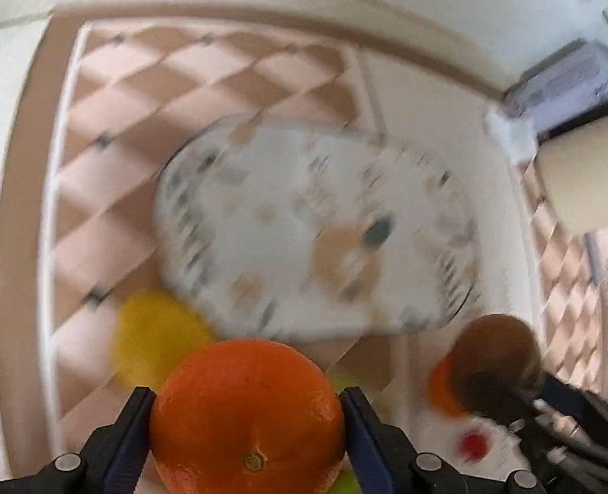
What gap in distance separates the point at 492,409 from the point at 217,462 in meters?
0.145

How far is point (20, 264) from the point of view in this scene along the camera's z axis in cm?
18.6

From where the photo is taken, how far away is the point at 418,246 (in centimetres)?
30.6

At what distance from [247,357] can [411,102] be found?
0.367 m

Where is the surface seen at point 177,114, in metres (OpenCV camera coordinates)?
(-0.097, -0.111, 0.258)

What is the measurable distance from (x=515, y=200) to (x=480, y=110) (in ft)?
0.436

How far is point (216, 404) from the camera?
0.083m

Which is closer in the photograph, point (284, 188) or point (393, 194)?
point (284, 188)

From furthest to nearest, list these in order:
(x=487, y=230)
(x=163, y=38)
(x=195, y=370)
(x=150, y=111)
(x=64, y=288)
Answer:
(x=487, y=230) > (x=163, y=38) > (x=150, y=111) > (x=64, y=288) > (x=195, y=370)

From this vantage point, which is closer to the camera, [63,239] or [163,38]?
[63,239]

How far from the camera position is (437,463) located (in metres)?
0.073

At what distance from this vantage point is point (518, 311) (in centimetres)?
36.5

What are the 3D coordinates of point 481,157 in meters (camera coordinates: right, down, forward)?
(0.227, -0.118, 0.398)

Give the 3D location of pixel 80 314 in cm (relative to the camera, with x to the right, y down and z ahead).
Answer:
(-14.8, 4.2, 19.6)

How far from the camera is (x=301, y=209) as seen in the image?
0.881ft

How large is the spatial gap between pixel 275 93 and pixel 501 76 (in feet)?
1.302

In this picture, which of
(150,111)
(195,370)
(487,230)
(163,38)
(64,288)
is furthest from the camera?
(487,230)

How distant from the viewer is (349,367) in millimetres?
262

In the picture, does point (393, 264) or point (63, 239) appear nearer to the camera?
point (63, 239)

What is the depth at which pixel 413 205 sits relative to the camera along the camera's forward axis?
0.314m

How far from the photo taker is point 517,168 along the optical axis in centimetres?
43.5

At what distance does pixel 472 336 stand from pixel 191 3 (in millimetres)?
383

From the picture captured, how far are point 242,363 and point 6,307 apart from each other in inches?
7.97
